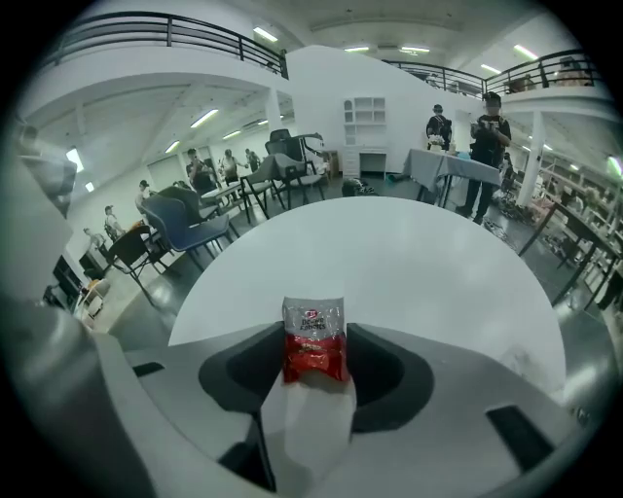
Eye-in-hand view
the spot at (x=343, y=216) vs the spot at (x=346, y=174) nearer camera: The spot at (x=343, y=216).
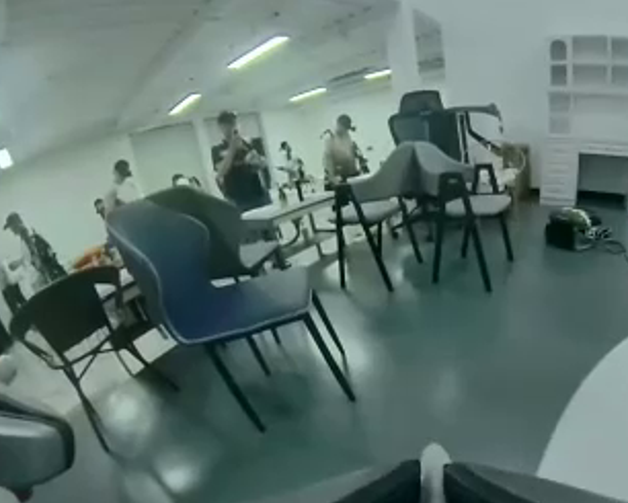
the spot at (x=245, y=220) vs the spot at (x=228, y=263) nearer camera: The spot at (x=228, y=263).
